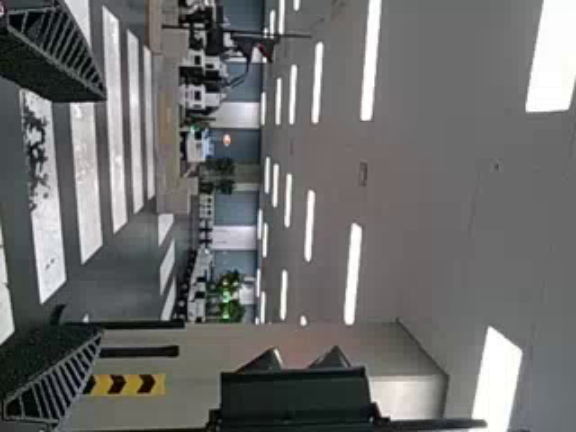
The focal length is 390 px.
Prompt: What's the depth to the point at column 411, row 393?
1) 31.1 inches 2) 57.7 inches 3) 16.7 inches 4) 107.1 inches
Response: 4

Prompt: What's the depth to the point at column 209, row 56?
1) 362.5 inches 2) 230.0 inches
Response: 1

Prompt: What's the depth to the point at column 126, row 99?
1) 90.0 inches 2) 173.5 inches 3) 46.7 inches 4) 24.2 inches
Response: 2

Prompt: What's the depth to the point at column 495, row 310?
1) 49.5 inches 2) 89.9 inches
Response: 2

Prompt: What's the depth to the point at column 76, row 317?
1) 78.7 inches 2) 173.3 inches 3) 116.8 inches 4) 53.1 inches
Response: 3

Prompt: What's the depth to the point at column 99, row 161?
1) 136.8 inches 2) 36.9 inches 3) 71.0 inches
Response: 1

